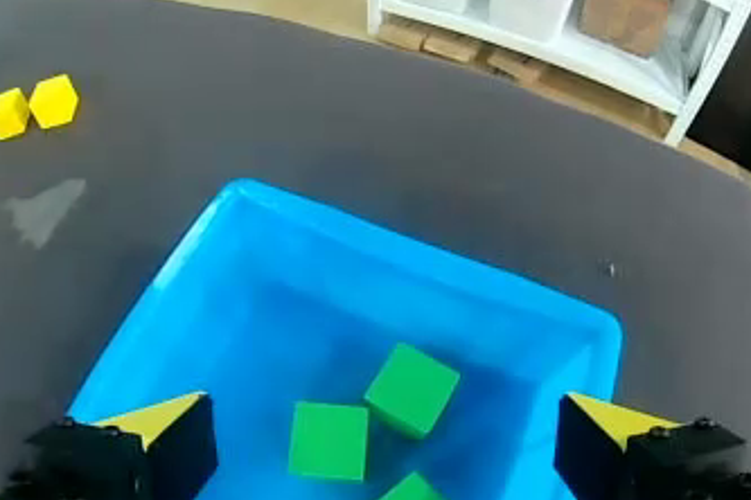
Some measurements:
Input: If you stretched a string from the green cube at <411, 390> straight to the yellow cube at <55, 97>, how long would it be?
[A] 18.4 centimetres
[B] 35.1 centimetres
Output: B
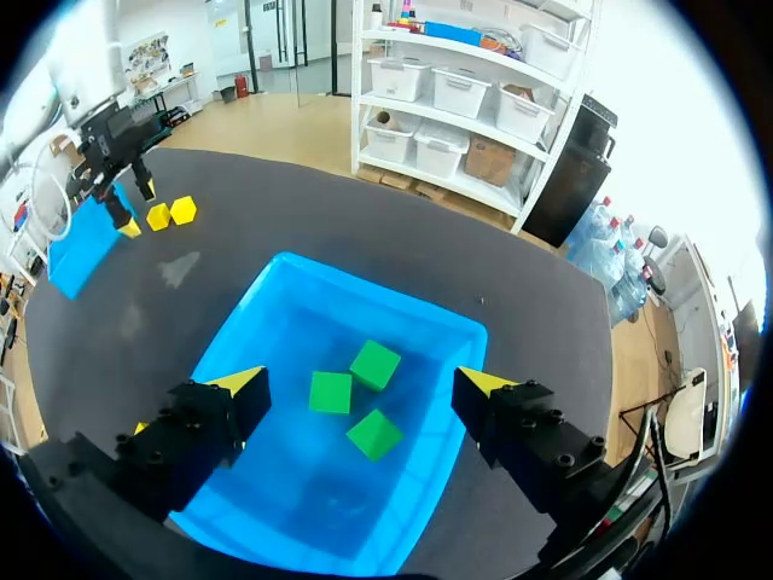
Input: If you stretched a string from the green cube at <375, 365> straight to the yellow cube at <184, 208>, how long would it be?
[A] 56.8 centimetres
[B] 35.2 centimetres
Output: B
